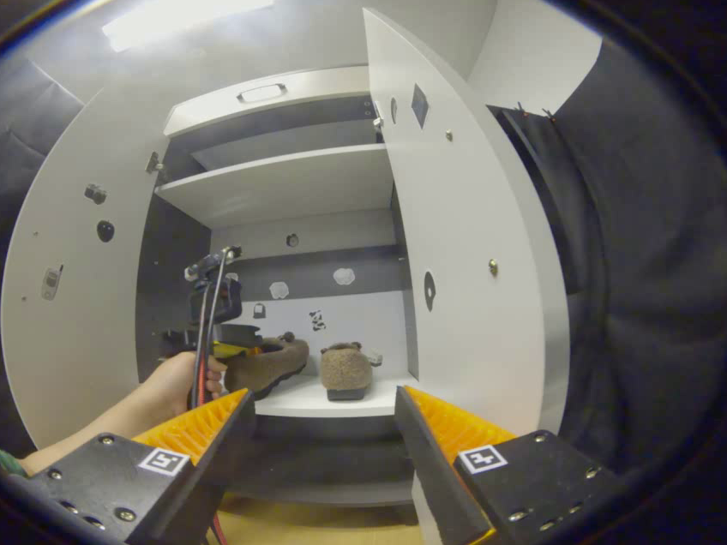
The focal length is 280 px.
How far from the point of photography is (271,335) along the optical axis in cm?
60.3

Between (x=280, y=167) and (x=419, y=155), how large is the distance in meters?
0.31

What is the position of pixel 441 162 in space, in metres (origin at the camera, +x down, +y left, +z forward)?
(-0.090, -0.060, 0.180)

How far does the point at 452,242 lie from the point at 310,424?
0.57 metres

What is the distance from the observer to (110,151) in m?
0.27

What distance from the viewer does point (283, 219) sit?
0.67m

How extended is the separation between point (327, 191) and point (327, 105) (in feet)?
0.71

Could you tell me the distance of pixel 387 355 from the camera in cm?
58.2

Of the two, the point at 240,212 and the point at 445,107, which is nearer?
the point at 445,107

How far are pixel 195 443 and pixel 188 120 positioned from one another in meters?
0.69

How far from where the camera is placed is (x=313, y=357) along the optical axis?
0.59 m

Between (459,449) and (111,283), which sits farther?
(111,283)

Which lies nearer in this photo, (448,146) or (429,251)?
(448,146)

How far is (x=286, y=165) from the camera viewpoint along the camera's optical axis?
1.463ft

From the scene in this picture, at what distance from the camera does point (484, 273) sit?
141 millimetres

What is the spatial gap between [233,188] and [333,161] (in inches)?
8.66

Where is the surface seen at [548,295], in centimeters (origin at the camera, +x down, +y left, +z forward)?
(0.9, -7.4, 9.1)

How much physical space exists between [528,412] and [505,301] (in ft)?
0.20

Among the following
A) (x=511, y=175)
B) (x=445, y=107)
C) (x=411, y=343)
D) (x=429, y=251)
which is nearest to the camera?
(x=511, y=175)

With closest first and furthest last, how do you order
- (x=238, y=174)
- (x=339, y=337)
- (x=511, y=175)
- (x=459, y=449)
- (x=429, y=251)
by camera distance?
(x=459, y=449)
(x=511, y=175)
(x=429, y=251)
(x=238, y=174)
(x=339, y=337)

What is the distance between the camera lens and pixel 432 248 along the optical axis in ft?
0.79

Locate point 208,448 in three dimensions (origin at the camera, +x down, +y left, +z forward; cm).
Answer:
(7.7, 5.6, 7.1)

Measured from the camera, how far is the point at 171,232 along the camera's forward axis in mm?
486
